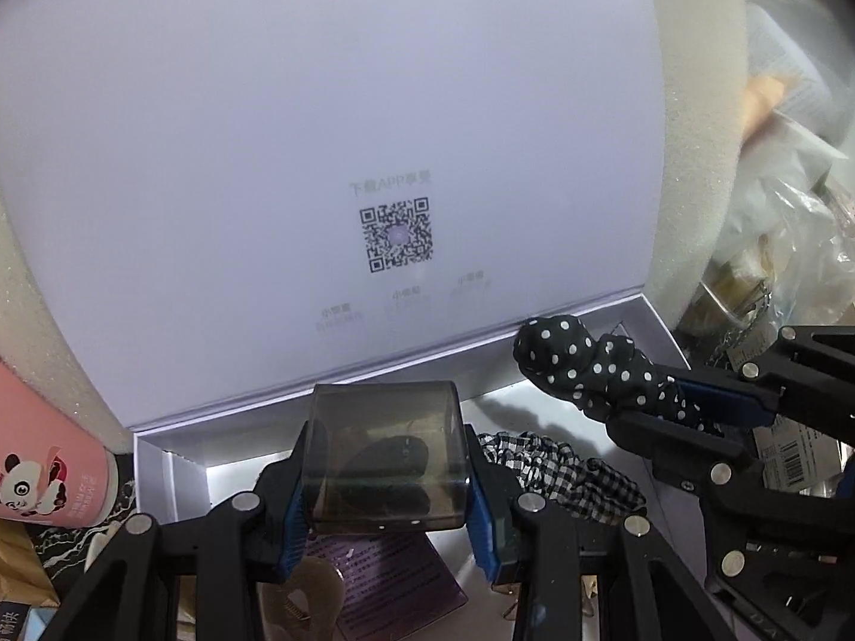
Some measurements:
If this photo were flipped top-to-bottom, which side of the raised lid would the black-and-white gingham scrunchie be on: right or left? right
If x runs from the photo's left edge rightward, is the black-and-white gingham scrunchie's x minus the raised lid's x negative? no
